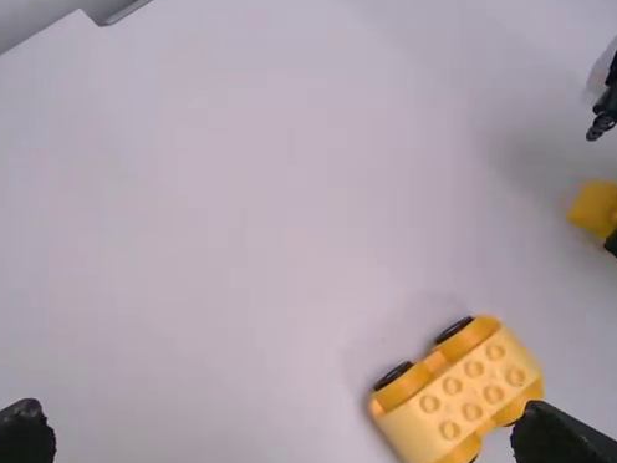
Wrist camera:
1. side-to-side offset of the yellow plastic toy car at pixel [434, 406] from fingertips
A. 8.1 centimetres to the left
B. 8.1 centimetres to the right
B
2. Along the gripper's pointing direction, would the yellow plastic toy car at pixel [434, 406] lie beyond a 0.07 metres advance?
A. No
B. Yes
B
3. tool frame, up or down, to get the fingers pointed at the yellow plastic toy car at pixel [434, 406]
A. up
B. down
B
